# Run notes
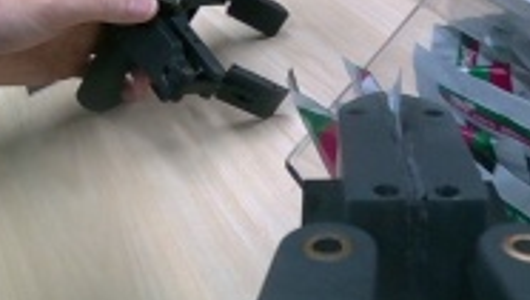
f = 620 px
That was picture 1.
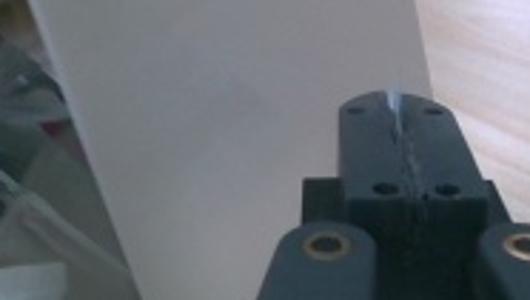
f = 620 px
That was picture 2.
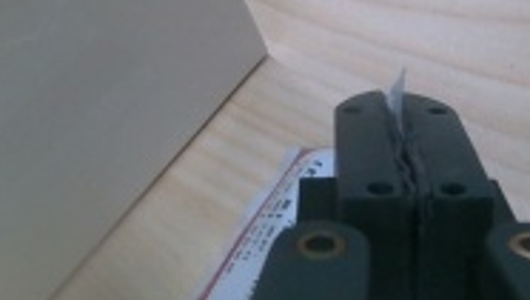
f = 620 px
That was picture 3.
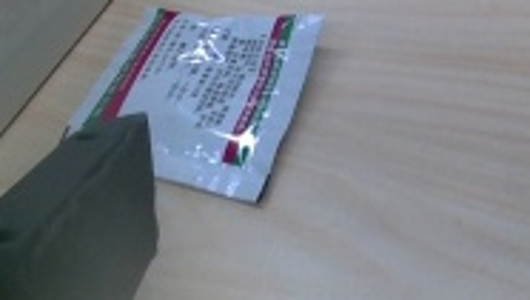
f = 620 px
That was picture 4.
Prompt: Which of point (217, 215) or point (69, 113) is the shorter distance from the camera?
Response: Point (217, 215).

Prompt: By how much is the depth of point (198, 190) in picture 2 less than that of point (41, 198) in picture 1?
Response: 24.2 cm.

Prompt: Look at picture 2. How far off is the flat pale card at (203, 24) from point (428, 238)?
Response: About 7.5 cm.

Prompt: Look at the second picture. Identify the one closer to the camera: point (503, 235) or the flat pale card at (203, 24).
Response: Point (503, 235).

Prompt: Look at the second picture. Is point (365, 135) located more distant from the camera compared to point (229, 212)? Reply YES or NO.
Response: NO.

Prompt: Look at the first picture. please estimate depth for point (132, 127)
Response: About 42.0 cm.

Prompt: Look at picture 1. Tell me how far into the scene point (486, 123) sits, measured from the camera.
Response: About 17.1 cm.

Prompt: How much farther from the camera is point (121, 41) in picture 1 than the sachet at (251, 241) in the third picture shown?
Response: 22.4 cm.

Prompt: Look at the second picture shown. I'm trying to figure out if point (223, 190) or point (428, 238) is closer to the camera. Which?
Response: Point (428, 238).

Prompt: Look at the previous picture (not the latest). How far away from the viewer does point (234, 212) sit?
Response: About 15.7 cm.

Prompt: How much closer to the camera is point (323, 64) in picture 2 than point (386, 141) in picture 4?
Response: 3.3 cm.

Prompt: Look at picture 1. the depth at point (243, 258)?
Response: About 31.1 cm.

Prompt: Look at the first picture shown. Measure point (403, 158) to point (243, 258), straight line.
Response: About 22.8 cm.

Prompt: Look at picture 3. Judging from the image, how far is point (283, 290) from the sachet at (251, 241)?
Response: About 8.3 cm.

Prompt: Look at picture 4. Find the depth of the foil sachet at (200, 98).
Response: About 21.7 cm.

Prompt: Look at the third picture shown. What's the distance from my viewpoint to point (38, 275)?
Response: About 15.4 cm.

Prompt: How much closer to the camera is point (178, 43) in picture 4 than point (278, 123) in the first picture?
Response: 14.3 cm.

